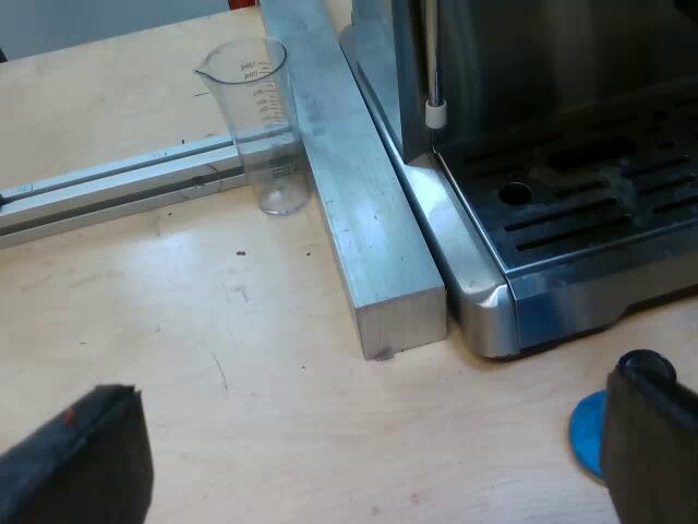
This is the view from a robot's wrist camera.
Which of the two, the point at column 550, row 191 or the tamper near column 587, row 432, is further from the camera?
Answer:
In this photo, of the point at column 550, row 191 and the tamper near column 587, row 432, the more distant one is the point at column 550, row 191.
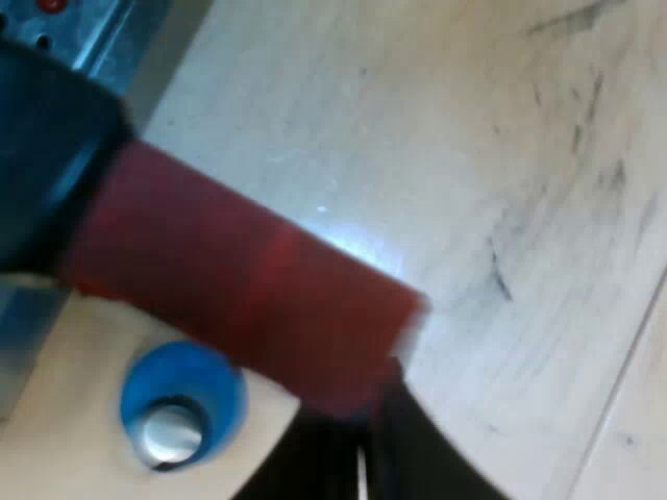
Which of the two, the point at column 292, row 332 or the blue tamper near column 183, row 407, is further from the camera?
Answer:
In this photo, of the point at column 292, row 332 and the blue tamper near column 183, row 407, the more distant one is the blue tamper near column 183, row 407.
